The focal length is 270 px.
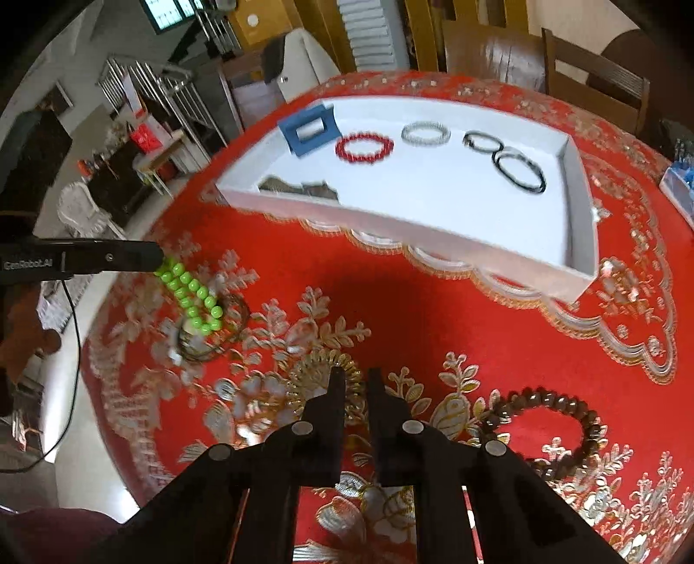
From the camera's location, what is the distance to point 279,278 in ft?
0.655

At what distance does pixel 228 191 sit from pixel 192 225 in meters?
0.084

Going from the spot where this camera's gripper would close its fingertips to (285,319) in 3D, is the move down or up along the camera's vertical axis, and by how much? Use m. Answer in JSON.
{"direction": "up", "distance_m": 0.029}

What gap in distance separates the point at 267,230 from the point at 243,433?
17.3cm

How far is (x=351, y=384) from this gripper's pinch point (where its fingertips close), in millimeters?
23

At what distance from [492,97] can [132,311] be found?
1.992ft

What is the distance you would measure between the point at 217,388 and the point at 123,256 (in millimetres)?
112

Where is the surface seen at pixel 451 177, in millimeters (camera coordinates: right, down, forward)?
(91, -117, 207)

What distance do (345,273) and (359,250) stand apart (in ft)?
0.071

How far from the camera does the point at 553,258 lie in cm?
15.2

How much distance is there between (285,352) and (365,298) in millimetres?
63

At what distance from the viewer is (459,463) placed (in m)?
0.064

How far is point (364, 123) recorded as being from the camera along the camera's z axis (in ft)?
0.951

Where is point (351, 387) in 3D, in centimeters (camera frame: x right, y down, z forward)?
(0.1, 4.6, 15.0)

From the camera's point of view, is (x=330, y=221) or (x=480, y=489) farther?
(x=330, y=221)

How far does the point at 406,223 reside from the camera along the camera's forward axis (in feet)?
0.522

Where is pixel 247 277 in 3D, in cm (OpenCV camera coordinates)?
(-8.4, -2.6, 20.9)

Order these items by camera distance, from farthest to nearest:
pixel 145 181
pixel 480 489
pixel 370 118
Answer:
pixel 145 181
pixel 370 118
pixel 480 489

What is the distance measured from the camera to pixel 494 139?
0.734ft

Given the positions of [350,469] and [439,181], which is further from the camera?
[439,181]

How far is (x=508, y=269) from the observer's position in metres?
0.146

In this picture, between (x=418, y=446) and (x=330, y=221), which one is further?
(x=330, y=221)

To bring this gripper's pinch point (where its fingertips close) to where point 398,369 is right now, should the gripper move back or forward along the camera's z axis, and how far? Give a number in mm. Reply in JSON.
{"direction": "forward", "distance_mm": 20}

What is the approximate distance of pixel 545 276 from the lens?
0.426 feet

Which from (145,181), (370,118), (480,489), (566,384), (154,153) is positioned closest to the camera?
(480,489)

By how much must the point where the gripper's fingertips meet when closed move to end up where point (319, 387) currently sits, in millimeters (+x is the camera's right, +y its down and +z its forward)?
(-19, 11, 25)

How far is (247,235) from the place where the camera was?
23.5 centimetres
